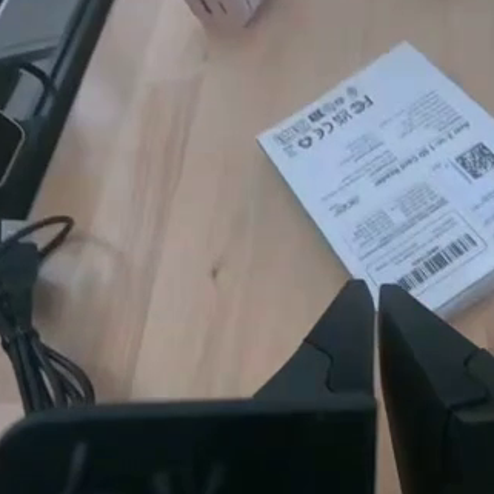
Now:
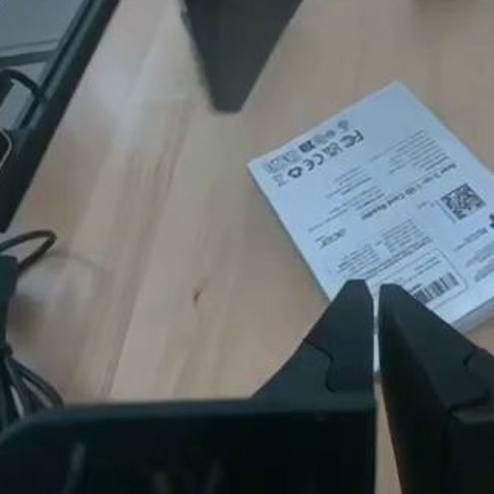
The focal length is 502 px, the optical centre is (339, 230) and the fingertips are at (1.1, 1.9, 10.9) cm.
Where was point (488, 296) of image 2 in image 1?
out of view
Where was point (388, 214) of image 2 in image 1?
[402, 178]
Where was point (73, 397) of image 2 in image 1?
[100, 377]
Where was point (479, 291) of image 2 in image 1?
out of view
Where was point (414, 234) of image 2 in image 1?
[429, 197]
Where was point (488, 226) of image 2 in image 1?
out of view
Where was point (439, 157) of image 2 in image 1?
[452, 117]
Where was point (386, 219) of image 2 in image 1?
[400, 184]
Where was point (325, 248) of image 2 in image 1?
[339, 216]
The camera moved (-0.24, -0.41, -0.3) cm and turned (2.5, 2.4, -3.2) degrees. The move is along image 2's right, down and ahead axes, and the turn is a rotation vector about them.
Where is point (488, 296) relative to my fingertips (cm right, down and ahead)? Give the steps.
In image 1: out of view, so can't triangulate
Depth by eye ≈ 17.4 cm
Right of the camera = (x - centre x) · depth / focal length = (488 - 339) · 17.4 / 502 = 5.2 cm
Down from the camera = (y - centre y) · depth / focal length = (296 - 230) · 17.4 / 502 = 2.3 cm
Offset = (right, down, depth) - fingertips = (5.2, 2.3, 17.4) - (1.1, 1.9, 10.9) = (4.1, 0.4, 6.5) cm
Between the fingers? no
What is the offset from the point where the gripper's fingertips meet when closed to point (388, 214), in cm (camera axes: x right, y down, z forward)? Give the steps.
In image 1: (402, 178)
Lens distortion: small
Corrected for the turn = (402, 178) rotated by (-2.5, -2.4, 3.2) degrees = (383, 203)
Parallax in y = 203 - 214 = -11 px
Pixels from centre = 203 - 230 = -27 px
Depth = (focal length · move down - pixels from centre · move ahead) / parallax = (502 · (-0.41) - (-27) · (-0.3)) / (-11) = (-205.82 - 8.1) / (-11) = -213.92 / (-11) = 19.4 cm
Right of the camera = (x - centre x) · depth / focal length = (388 - 339) · 19.4 / 502 = 1.9 cm
Down from the camera = (y - centre y) · depth / focal length = (214 - 230) · 19.4 / 502 = -0.6 cm
Offset = (right, down, depth) - fingertips = (1.9, -0.6, 19.4) - (1.1, 1.9, 10.9) = (0.8, -2.5, 8.5) cm
Between the fingers? no
